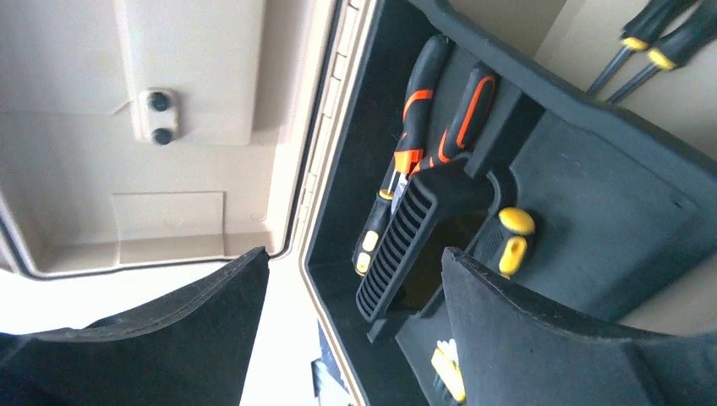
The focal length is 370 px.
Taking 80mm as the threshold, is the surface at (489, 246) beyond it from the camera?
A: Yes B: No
A
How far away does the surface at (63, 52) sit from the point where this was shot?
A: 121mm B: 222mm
B
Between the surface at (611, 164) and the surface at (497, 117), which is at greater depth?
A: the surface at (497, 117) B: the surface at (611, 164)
A
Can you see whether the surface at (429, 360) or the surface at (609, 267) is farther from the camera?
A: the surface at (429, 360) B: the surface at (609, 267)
A
